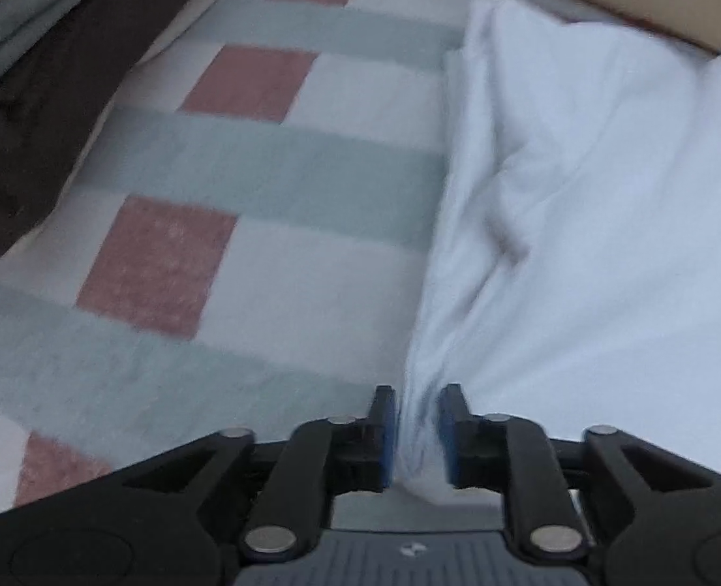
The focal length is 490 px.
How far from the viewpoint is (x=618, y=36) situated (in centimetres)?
25.7

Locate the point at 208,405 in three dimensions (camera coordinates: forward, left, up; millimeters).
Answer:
(197, 65, -47)

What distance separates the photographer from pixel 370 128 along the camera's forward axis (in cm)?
27.0

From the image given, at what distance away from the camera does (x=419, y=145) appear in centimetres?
26.7

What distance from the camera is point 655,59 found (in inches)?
9.74

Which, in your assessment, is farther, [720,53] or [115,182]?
[720,53]

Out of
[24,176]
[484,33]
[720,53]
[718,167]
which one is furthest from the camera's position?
[720,53]

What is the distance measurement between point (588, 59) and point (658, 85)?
1.84 inches

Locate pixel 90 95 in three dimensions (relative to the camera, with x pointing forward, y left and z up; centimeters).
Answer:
(19.5, 13.2, 9.3)

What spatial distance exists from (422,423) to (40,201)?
180mm

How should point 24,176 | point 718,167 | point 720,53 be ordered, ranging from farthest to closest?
point 720,53 > point 718,167 > point 24,176

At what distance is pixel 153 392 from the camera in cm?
19.7

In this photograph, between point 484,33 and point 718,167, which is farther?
point 484,33

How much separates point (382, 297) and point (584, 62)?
0.596 feet

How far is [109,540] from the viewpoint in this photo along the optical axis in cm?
5.8

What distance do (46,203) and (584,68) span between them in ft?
0.94

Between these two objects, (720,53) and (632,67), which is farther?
(720,53)

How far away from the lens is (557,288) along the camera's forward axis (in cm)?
17.3

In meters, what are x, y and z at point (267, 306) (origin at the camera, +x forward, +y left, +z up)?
(0.219, 0.042, -0.006)

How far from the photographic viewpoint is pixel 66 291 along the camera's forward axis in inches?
8.46

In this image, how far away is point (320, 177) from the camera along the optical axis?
0.25m

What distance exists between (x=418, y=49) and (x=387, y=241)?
16.0cm

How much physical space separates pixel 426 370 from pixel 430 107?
18.5cm
